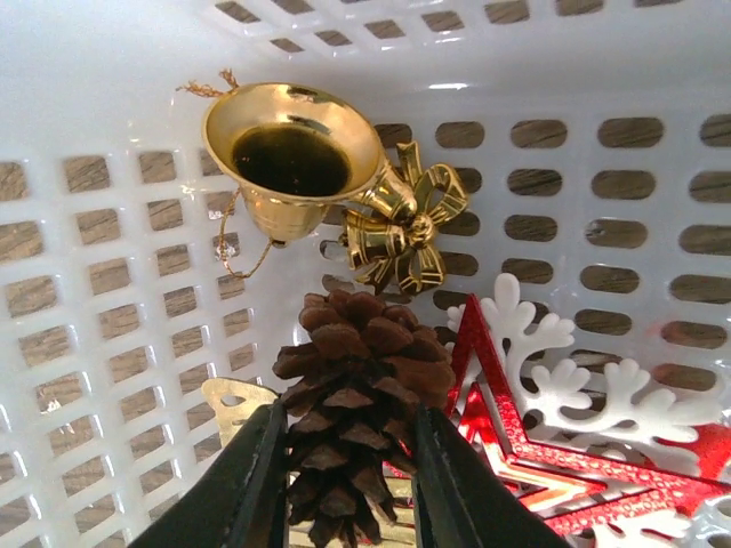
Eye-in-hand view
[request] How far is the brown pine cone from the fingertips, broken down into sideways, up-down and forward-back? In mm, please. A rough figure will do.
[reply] 3 left, 10 up, 1 forward
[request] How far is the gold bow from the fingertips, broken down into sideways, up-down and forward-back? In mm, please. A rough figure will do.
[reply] 8 right, 36 up, 25 forward
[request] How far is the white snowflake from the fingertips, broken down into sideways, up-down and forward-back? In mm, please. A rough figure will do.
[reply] 45 right, 11 up, 10 forward
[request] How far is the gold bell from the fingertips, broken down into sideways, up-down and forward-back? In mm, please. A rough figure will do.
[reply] 17 left, 53 up, 28 forward
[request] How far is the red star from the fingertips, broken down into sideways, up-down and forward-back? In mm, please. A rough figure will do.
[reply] 35 right, 8 down, 6 forward
